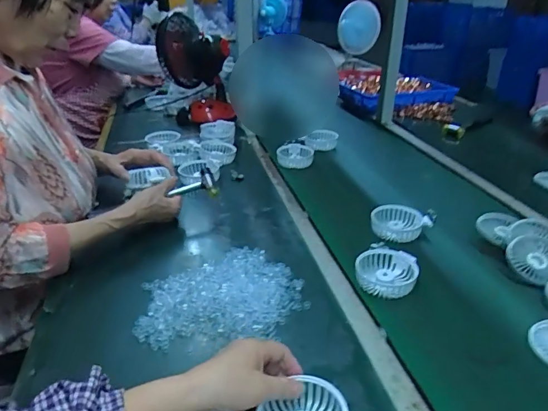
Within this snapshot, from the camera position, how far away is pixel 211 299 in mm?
604

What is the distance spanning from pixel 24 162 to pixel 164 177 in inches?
9.91

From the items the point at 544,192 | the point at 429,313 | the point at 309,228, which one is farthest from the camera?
the point at 544,192

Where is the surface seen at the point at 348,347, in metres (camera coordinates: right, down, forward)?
(0.093, 0.178, 0.531)

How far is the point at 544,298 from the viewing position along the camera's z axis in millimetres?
630

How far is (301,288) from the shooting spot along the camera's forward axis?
0.631 metres

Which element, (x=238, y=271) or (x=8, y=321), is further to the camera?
(x=8, y=321)

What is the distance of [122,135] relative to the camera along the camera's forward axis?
1339mm

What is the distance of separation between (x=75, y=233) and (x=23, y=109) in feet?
0.729

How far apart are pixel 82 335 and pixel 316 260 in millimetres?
384

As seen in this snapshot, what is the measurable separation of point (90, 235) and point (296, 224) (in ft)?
1.179

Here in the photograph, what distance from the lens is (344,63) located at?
234.6cm

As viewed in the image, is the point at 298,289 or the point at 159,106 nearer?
the point at 298,289

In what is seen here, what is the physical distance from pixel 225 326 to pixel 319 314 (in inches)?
5.12

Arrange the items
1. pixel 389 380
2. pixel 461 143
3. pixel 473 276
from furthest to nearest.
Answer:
pixel 461 143 → pixel 473 276 → pixel 389 380

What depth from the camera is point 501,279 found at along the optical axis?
68.1cm

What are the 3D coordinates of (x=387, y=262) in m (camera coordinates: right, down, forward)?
(0.184, 0.092, 0.686)

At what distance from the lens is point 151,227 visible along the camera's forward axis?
2.784 feet

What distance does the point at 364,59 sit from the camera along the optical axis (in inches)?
92.23

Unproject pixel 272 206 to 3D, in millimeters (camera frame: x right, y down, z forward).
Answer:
(-4, 2, 879)

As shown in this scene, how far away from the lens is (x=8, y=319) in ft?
2.379

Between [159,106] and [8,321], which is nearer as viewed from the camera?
[8,321]

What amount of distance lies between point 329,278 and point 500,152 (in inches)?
40.67
